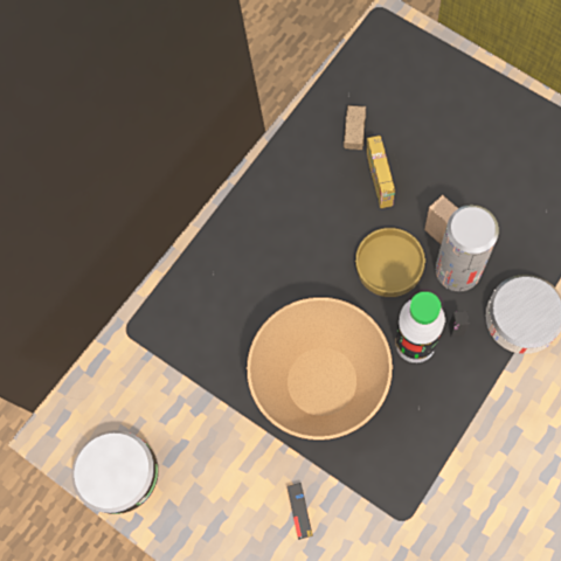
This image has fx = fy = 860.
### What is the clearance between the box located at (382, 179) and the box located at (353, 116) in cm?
1.0

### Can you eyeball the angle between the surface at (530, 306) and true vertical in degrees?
90

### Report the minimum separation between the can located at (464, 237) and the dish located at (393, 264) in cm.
1.4

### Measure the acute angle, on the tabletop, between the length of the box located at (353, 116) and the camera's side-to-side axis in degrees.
84

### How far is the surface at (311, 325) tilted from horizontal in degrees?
63

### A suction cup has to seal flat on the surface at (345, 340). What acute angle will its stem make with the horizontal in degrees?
31

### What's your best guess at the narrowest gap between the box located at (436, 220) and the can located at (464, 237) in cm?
1.0

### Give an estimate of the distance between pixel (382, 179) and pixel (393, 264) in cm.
10.0

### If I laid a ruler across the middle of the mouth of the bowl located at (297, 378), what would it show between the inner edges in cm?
14.4

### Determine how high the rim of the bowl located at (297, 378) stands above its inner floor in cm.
7.3

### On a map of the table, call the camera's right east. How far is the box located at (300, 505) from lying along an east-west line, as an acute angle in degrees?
78

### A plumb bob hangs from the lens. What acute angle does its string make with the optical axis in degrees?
19

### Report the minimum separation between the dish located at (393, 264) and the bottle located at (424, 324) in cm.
3.5

